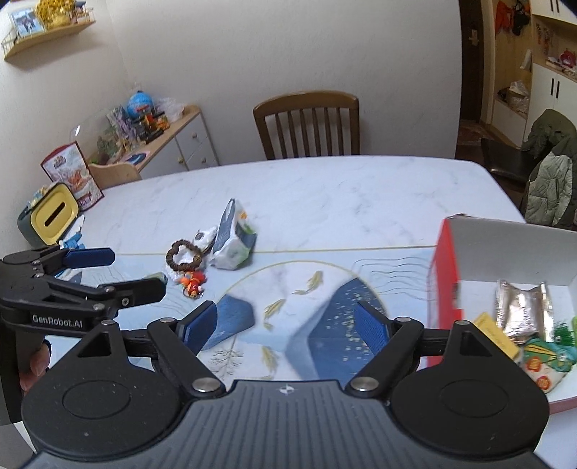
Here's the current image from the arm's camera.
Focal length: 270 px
Depth-wise, which is further back, the orange figurine keychain at pixel (192,281) or the red box at pixel (447,274)? Answer: the orange figurine keychain
Between the yellow card at pixel (496,333) and the orange figurine keychain at pixel (192,281), how far is it? Answer: 41.8 cm
Please determine how far apart the point at (371,110) and the wooden chair at pixel (308,124) are. Answer: 30.6 cm
the yellow card at pixel (496,333) further than 40 cm from cam
Reply YES or NO. Answer: NO
how far away is the tabletop at pixel (324,188) from the camera in this shot Answer: 53.1 cm
